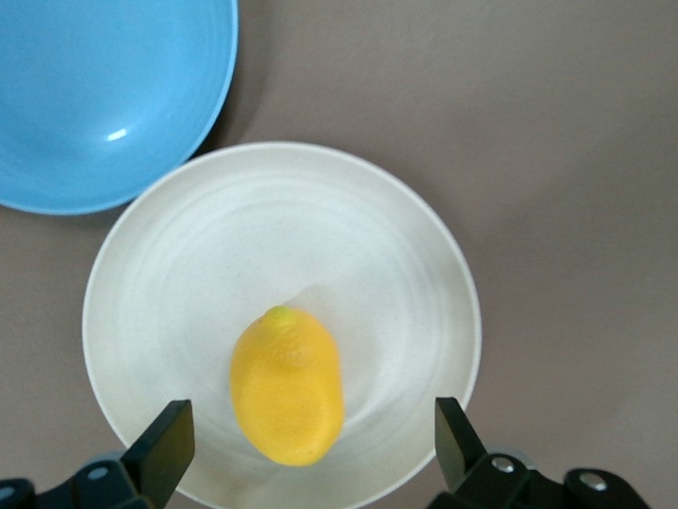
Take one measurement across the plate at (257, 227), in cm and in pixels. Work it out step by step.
Real span ≈ 21.8 cm
Edge pixels: (83, 322), (480, 327)
Span in the image = √((480 - 83)² + (327 - 322)²) = 397 px
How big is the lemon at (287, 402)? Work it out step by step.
Real span ≈ 7.8 cm
Edge pixels: (278, 307), (294, 466)
Span in the image = √((294 - 278)² + (466 - 307)²) = 160 px
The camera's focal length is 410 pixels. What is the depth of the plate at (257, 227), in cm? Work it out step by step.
Depth = focal length · real span / span in the image = 410 · 21.8 / 397 = 22.5 cm
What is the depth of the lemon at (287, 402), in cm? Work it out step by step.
Depth = focal length · real span / span in the image = 410 · 7.8 / 160 = 20.0 cm
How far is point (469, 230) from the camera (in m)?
0.256
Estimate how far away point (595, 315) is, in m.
0.266
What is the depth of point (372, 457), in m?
0.245
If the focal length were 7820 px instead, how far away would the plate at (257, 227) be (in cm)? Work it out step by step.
Depth = focal length · real span / span in the image = 7820 · 21.8 / 397 = 429.4 cm
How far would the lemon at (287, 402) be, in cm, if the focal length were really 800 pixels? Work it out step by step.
Depth = focal length · real span / span in the image = 800 · 7.8 / 160 = 39.0 cm
